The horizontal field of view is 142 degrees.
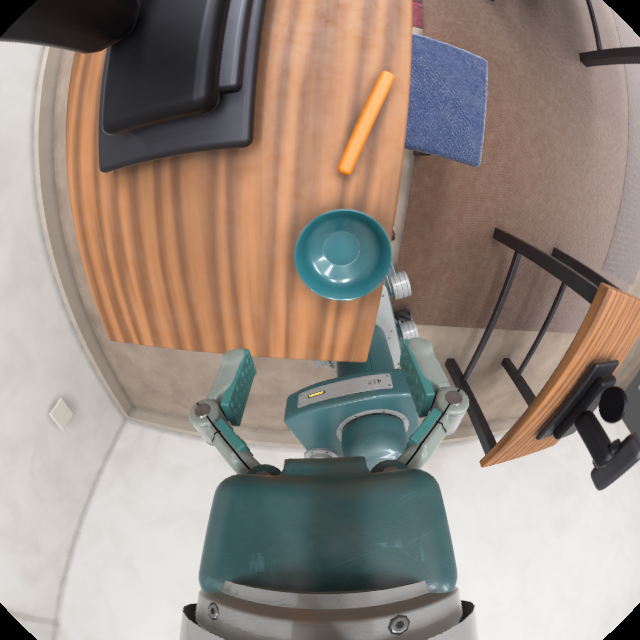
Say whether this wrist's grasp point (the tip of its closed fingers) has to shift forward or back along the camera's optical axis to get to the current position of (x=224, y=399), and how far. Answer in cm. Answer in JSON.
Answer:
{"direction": "back", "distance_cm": 2.8}

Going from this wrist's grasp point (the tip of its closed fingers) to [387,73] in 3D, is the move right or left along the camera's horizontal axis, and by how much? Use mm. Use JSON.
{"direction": "right", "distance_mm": 90}

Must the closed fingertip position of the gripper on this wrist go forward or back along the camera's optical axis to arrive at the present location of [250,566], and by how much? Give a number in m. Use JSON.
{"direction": "back", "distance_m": 0.086}

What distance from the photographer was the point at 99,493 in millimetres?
1185

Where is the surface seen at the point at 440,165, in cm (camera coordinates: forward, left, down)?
(90.9, -53.3, -68.3)

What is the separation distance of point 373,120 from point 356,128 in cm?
2.8

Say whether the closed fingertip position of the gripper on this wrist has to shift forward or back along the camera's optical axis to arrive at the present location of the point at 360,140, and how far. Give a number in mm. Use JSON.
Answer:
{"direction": "forward", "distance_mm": 171}

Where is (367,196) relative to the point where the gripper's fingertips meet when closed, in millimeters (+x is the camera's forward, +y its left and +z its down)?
(232, -68, -202)

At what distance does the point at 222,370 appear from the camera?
4.10 inches

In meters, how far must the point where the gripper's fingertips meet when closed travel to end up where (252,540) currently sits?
0.087

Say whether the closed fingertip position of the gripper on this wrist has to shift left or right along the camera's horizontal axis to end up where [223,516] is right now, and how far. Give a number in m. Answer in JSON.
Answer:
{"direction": "left", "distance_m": 0.025}

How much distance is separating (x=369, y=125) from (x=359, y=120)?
0.015m

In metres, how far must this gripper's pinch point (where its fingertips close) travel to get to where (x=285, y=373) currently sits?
1.536

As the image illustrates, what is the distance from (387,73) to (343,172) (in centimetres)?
17.1

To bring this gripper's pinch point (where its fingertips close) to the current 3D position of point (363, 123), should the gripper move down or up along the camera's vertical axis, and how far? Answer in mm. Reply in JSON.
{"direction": "up", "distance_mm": 284}

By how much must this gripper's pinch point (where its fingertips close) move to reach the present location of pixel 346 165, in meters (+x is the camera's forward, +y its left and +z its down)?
(0.192, -0.034, -0.230)

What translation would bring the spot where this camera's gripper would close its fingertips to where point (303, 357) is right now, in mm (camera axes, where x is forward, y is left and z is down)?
(404, 37, 60)

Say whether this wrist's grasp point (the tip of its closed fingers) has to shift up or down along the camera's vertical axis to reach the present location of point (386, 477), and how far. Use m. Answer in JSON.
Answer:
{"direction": "down", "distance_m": 0.020}

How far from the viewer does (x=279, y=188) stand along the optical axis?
0.345 metres

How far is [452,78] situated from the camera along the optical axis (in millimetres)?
405
